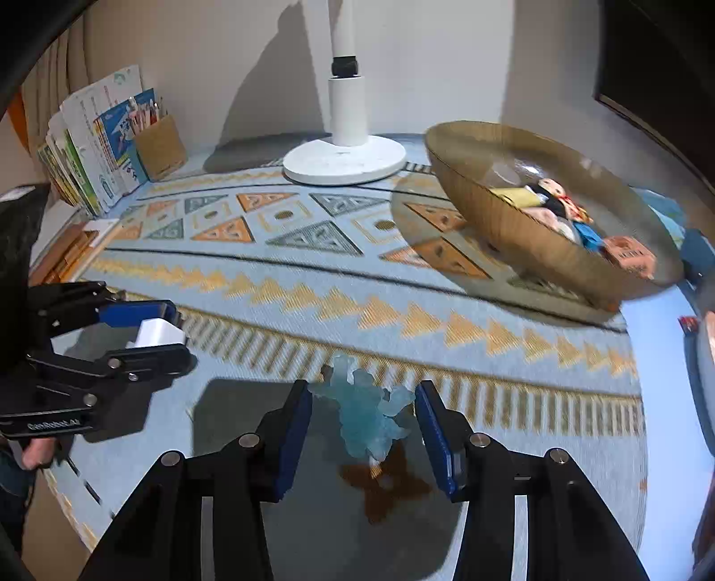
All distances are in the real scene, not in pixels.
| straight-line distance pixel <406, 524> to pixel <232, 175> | 17.4 inches |
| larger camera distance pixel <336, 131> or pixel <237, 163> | Pixel <237, 163> |
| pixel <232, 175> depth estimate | 13.4 inches |
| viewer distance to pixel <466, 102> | 11.1 inches |
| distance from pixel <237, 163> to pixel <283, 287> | 12.7 inches |
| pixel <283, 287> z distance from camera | 7.6 inches |
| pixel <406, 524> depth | 4.0 inches |
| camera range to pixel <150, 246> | 9.8 inches |
